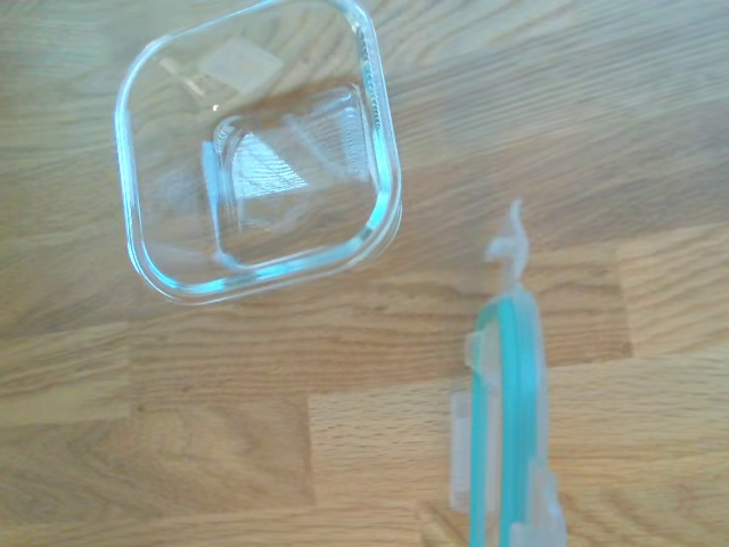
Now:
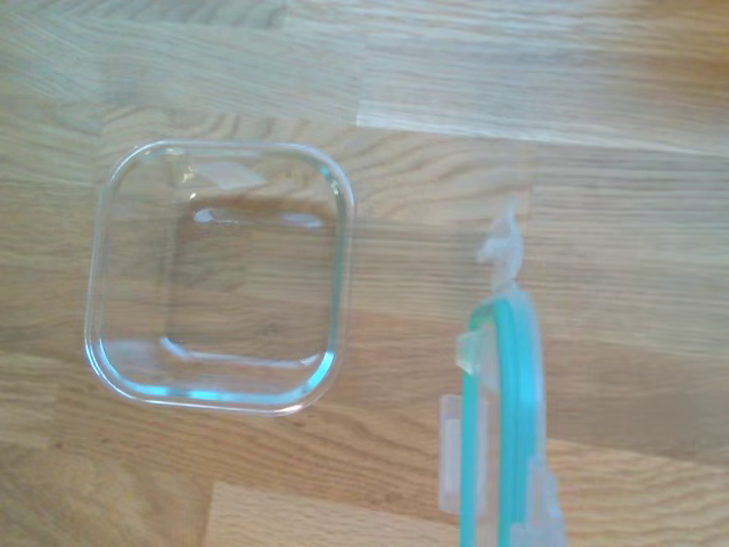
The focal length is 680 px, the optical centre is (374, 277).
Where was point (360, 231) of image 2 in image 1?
[393, 88]
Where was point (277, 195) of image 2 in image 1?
[298, 84]
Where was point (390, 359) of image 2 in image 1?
[461, 207]
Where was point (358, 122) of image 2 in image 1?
out of view
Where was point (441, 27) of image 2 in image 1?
out of view
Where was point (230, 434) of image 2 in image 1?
[311, 341]
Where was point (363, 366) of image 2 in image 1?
[434, 224]
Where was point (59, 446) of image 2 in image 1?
[142, 408]
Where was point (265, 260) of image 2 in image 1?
[303, 152]
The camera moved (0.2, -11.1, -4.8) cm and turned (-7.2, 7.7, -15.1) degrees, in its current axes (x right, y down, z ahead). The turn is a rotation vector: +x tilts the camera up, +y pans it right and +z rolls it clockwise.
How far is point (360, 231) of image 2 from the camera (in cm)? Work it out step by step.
Match in image 1: (393, 88)
Lens distortion: small
With the camera's turn undone = (393, 88) rotated by (7.2, -7.7, 15.1) degrees = (364, -7)
Shift in y = -7 - 231 = -238 px
Pixels from centre = -7 - 277 = -284 px
Depth = (focal length × move down - pixels from centre × move ahead) / shift = (680 × (-11.1) - (-284) × (-4.8)) / (-238) = (-7548 - 1363.2) / (-238) = -8911.2 / (-238) = 37.4 cm
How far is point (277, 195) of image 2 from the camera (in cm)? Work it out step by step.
Match in image 1: (298, 84)
Lens distortion: small
With the camera's turn undone = (298, 84) rotated by (7.2, -7.7, 15.1) degrees = (267, -43)
Shift in y = -43 - 195 = -238 px
Pixels from centre = -43 - 277 = -320 px
Depth = (focal length × move down - pixels from centre × move ahead) / shift = (680 × (-11.1) - (-320) × (-4.8)) / (-238) = (-7548 - 1536) / (-238) = -9084 / (-238) = 38.2 cm
